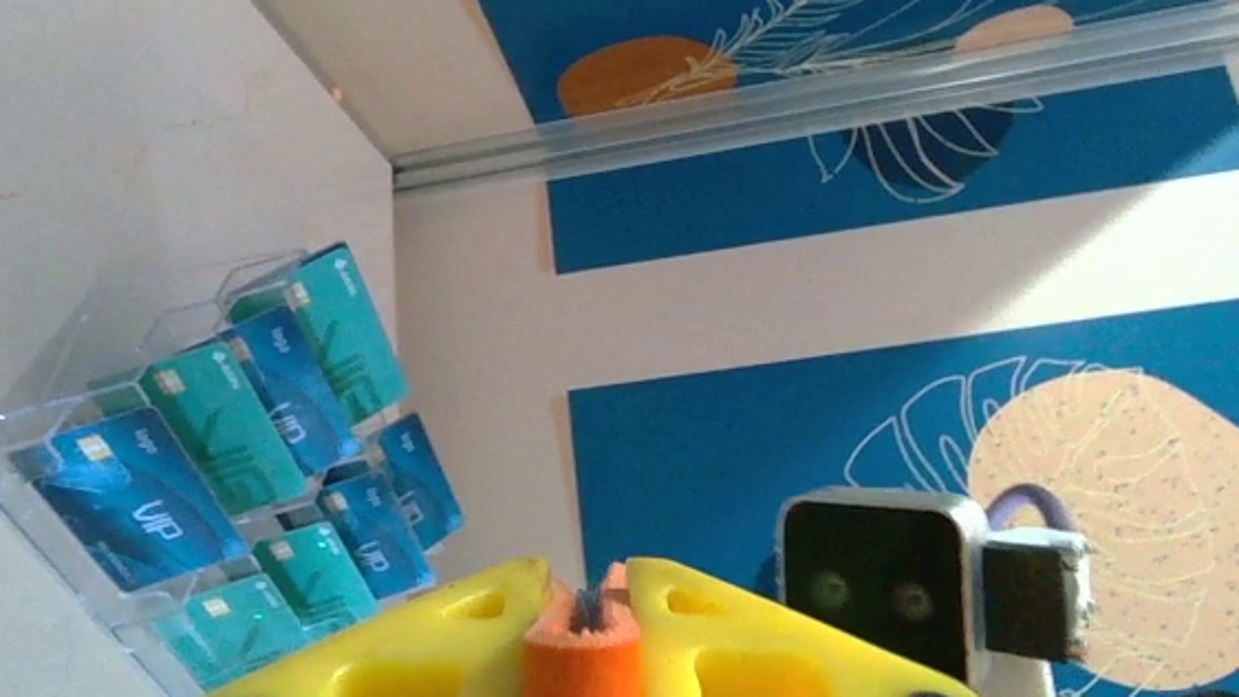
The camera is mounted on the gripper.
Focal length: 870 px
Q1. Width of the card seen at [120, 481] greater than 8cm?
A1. no

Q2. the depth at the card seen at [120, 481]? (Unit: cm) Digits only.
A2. 32.3

